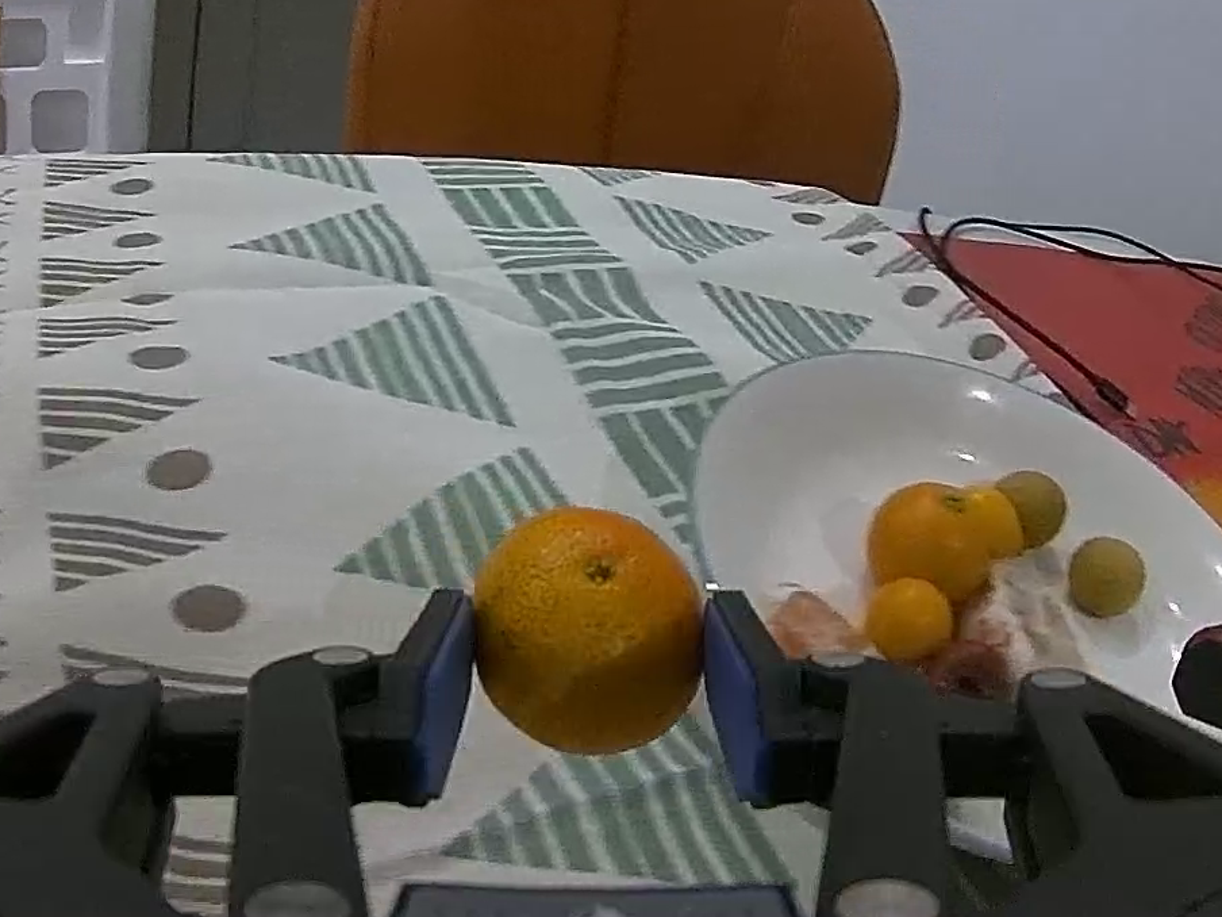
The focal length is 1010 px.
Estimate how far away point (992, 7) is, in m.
1.06
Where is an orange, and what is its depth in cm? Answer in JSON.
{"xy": [585, 605], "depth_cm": 13.4}
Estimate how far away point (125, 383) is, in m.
0.28
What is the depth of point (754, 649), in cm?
11.8
